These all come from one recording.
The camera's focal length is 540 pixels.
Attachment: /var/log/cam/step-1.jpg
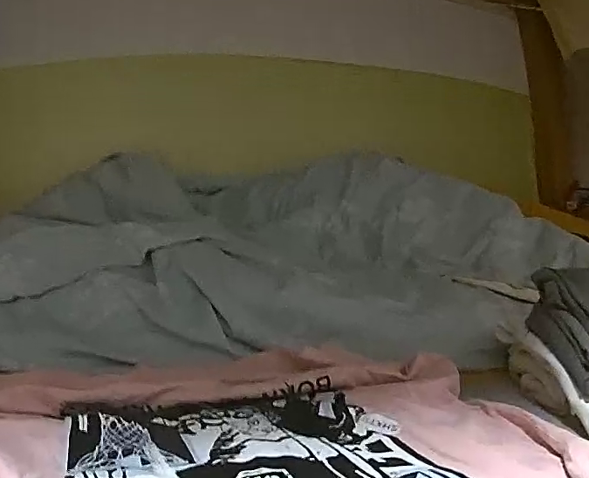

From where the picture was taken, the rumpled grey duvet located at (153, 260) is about 65 centimetres away.
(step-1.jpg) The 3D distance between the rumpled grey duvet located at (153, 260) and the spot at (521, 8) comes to 133 centimetres.
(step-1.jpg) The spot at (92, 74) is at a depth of 104 centimetres.
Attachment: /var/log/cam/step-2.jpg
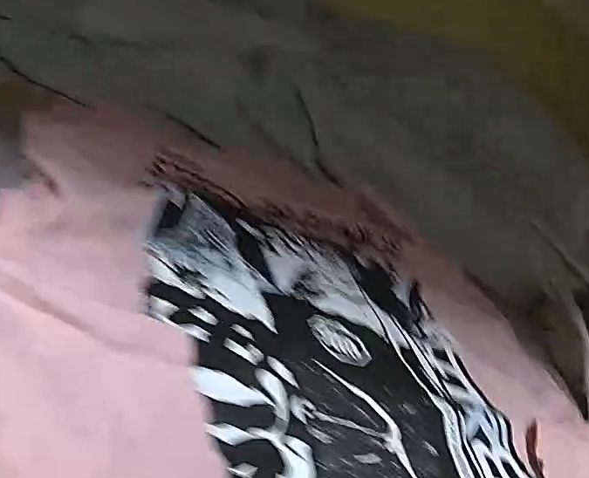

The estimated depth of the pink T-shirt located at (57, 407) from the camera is 15 centimetres.
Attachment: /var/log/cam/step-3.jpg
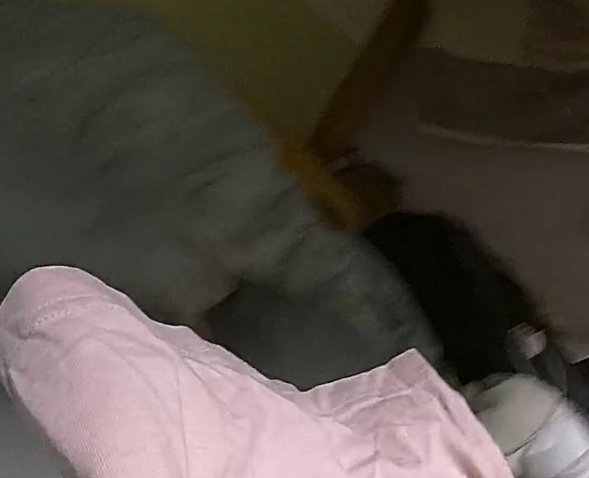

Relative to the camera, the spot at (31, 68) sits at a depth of 62 centimetres.
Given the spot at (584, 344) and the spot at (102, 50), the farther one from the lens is the spot at (584, 344).
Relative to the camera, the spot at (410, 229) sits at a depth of 95 centimetres.
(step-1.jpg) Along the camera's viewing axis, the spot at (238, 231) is 88 centimetres out.
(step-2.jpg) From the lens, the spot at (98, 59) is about 58 centimetres away.
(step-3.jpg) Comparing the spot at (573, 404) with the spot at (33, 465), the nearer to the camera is the spot at (33, 465).
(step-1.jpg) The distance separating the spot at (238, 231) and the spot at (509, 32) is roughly 106 centimetres.
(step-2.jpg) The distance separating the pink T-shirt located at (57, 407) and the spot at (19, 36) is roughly 54 centimetres.
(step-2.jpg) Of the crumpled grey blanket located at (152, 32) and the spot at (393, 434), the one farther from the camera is the crumpled grey blanket located at (152, 32).
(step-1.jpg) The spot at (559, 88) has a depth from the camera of 131 centimetres.
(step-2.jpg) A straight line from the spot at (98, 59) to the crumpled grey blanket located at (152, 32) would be 8 centimetres long.
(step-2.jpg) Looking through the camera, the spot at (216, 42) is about 64 centimetres away.
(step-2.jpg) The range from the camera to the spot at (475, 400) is 33 centimetres.
